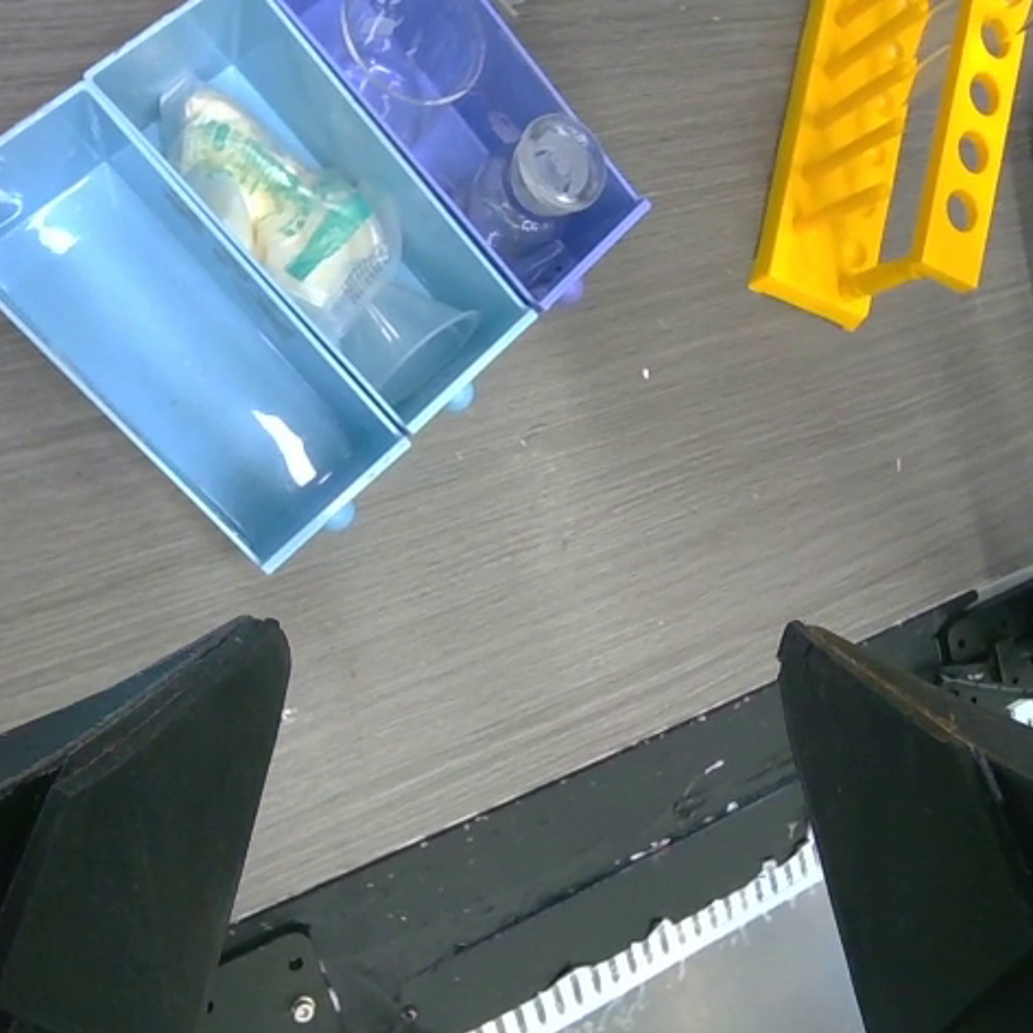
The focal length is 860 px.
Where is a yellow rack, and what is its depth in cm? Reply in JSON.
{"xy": [857, 66], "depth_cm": 49.0}
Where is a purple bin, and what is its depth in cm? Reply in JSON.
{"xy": [448, 140], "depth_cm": 40.1}
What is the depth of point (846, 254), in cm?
49.5
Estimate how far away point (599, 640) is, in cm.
45.5
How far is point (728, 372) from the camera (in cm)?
48.3
